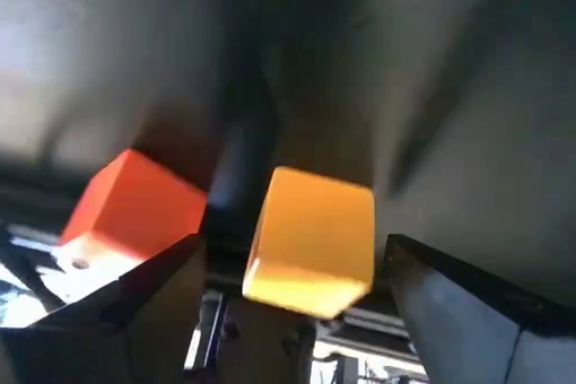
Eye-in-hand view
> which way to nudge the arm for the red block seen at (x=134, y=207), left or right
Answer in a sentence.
To bring the tool in line with the red block seen at (x=134, y=207), nudge it left.
